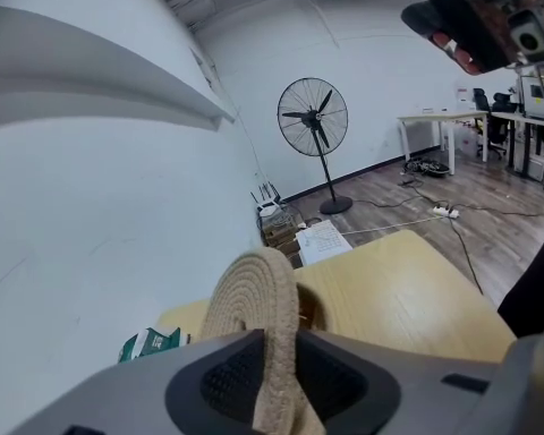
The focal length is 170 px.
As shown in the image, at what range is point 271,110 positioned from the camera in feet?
8.016

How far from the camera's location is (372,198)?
2.051m

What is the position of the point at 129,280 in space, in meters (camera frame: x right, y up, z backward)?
(-0.349, -0.139, -0.332)

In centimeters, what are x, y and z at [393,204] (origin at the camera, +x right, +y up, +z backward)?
(142.7, 19.6, -176.8)

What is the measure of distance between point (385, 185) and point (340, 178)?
813 millimetres

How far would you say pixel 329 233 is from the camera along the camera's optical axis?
1.293m

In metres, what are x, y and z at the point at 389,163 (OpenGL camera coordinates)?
(2.134, 1.064, -2.771)

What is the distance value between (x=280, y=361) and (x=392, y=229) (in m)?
1.788

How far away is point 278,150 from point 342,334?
275.9 centimetres

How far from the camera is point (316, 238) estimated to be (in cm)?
129.0

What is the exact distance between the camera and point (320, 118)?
5.581ft

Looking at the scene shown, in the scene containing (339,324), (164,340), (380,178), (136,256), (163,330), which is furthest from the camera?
(380,178)

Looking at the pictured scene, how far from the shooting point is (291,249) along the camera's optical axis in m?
1.676

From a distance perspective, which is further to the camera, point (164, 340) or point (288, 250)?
point (288, 250)

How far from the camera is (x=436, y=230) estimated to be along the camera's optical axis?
3.851 feet

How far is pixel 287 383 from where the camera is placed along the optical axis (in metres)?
0.078

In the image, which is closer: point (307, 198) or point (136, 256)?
point (136, 256)

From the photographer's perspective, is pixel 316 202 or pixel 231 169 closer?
pixel 231 169

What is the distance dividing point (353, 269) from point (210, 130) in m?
1.768

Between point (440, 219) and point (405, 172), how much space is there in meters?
1.387

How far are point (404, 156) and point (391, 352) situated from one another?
3.819 m

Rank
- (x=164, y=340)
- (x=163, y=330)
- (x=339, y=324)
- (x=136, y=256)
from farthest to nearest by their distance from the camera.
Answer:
(x=136, y=256)
(x=163, y=330)
(x=164, y=340)
(x=339, y=324)

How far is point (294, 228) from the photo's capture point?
5.678 feet
